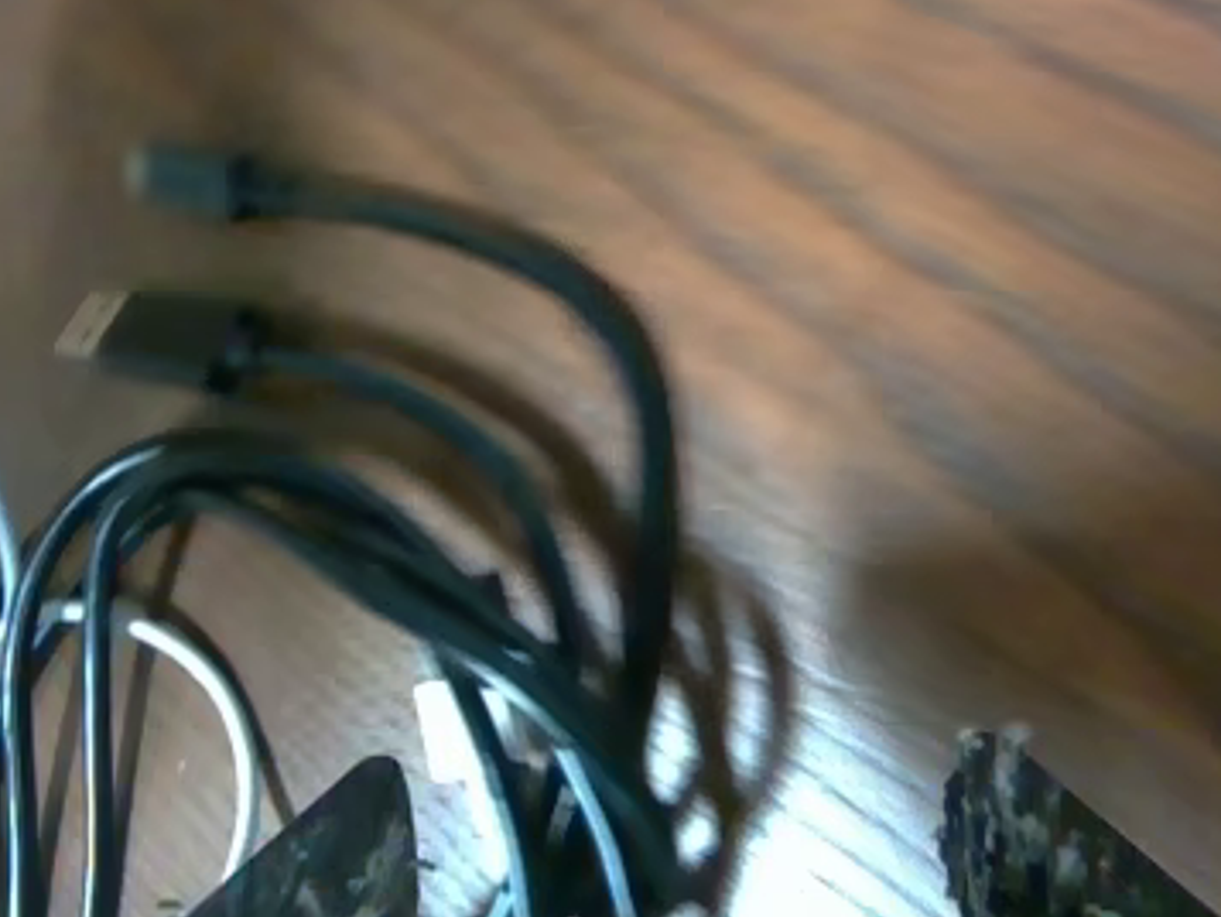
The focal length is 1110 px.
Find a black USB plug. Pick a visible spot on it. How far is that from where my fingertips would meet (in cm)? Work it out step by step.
Where the fingertips would meet: pixel (651, 872), depth ≈ 9.5 cm
Black USB plug: pixel (172, 337), depth ≈ 18.4 cm
Ahead = object depth - fingertip depth = 18.4 - 9.5 = 8.9 cm
Right of the fingertips ≈ -8.0 cm
Down from the fingertips ≈ -5.6 cm
Distance = √(ahead² + right² + down²) = √(8.9² + (-8.0)² + (-5.6)²) = 13.2 cm
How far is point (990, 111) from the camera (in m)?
0.14
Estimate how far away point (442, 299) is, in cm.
16.7
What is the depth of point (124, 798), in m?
0.18
